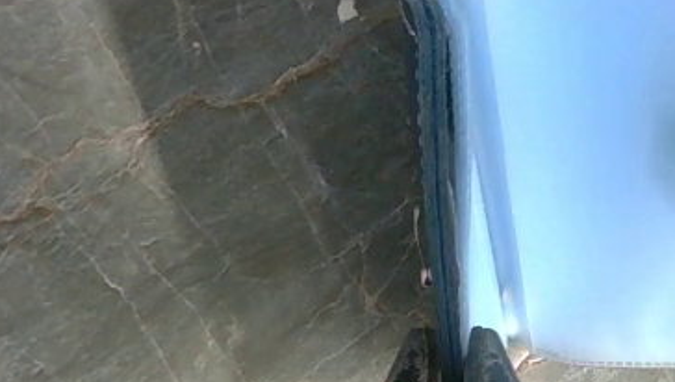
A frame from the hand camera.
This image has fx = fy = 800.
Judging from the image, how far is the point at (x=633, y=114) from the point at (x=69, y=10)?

Around 9.6 centimetres

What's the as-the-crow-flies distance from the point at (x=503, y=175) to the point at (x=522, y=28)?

Around 2.6 centimetres

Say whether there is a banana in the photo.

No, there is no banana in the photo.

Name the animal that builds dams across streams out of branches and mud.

The beaver builds dams across streams out of branches and mud.

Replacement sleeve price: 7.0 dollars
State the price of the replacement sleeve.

The replacement sleeve costs 7.0 dollars.

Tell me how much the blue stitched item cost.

I can't tell from the photo how much the blue stitched item cost.

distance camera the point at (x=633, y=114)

Around 12.5 centimetres

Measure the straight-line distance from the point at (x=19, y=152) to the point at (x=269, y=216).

Around 4.7 centimetres

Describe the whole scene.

A dark gripper at the bottom of the view is holding the edge of a blue item with stitching along its border. To the right is a shiny, light blue surface, and to the left is a grey-brown stone-like surface with pale and rusty veins. Part of the stone-like surface is in shadow.

